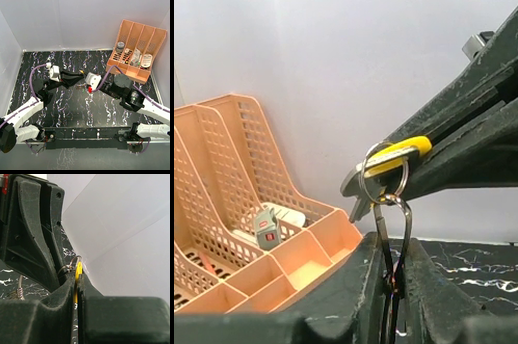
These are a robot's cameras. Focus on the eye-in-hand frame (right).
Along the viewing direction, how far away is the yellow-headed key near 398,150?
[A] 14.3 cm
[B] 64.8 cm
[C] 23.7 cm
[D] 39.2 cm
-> A
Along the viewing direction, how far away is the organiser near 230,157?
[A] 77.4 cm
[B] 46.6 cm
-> A
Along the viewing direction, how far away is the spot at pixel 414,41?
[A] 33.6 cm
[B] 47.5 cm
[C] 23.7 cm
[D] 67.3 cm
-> D
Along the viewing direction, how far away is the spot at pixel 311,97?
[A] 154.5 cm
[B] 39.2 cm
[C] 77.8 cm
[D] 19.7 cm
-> C
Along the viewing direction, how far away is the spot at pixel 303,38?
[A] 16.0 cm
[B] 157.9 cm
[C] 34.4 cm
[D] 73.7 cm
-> D
